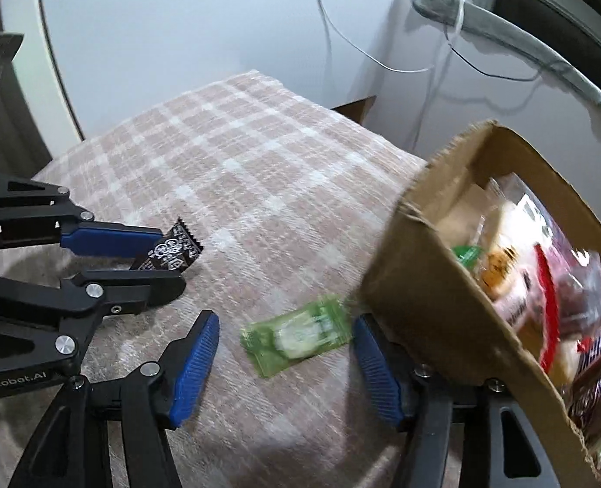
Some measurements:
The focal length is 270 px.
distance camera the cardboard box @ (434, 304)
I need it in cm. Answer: Approximately 8.6 cm.
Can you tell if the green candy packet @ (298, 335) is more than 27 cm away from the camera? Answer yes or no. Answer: No.
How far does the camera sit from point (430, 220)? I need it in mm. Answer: Approximately 146 mm.
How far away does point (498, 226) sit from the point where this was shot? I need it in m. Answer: Approximately 0.111 m.
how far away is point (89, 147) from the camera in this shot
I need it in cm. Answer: Approximately 19.2 cm.
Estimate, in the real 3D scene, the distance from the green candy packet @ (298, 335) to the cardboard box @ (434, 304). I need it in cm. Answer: Approximately 6.2 cm.
